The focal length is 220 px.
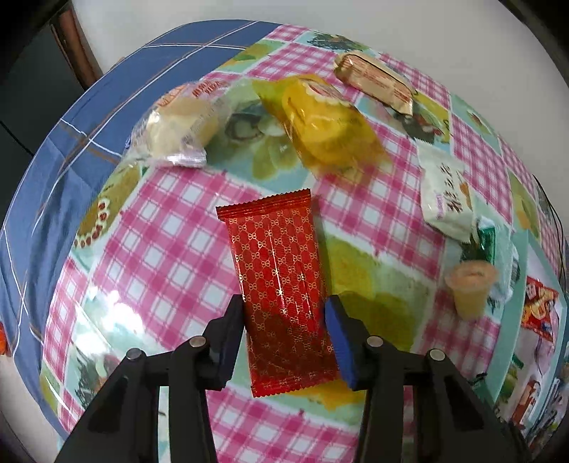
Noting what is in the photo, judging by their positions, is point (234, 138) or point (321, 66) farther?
point (321, 66)

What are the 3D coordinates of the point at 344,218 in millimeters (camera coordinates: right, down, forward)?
(41, -18, 145)

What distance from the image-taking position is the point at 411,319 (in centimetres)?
12.9

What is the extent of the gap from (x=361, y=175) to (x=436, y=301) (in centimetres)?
11.5

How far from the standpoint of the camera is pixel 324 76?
18.6 centimetres

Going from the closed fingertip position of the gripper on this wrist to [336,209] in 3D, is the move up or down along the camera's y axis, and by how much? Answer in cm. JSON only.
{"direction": "up", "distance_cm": 5.9}

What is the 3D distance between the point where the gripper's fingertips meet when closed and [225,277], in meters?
0.038

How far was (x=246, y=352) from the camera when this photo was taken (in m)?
0.119

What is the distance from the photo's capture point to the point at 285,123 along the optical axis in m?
0.146

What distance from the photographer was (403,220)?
0.149 m

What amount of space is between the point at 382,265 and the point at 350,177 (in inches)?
2.74

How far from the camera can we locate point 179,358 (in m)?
0.063

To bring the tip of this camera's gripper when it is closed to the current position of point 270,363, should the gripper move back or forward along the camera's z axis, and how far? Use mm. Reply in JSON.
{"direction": "back", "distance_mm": 21}

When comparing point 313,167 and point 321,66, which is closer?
point 313,167

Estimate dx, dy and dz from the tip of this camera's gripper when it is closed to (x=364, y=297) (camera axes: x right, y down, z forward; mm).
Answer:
(53, -1, 1)

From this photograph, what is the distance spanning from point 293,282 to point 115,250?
134 millimetres

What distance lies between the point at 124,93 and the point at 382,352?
0.369 meters

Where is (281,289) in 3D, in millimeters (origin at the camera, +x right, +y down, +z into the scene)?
(-1, 24, 117)

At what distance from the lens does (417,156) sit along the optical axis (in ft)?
0.499

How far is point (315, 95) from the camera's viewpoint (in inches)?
4.51

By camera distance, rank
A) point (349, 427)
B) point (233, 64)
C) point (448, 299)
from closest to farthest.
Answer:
1. point (349, 427)
2. point (448, 299)
3. point (233, 64)

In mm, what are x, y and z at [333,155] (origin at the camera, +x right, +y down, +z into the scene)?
(32, -57, 130)

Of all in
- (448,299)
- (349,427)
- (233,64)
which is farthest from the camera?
(233,64)

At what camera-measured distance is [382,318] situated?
129 millimetres

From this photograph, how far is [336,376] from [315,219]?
10.2 centimetres

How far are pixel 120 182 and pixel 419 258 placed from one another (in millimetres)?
252

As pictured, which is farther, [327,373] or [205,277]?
[205,277]
